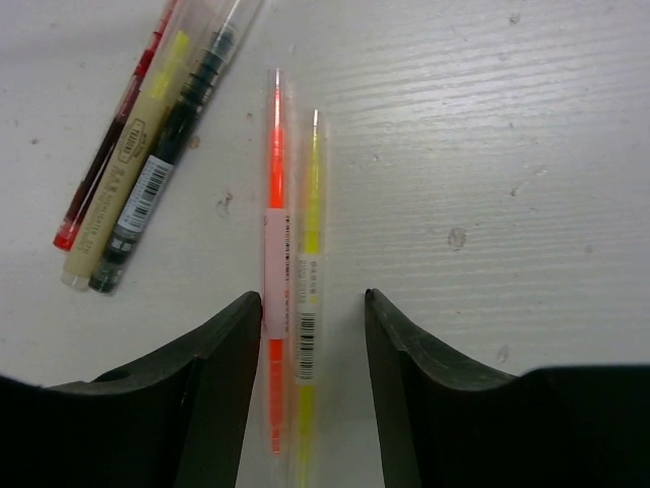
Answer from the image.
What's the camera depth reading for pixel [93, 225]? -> 15.3 centimetres.
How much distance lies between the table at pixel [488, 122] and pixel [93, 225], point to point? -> 15.3 centimetres.
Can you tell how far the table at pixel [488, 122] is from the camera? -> 14.6 centimetres.
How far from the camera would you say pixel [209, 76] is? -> 15.2 centimetres.
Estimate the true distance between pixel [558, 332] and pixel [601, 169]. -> 6.1 centimetres.
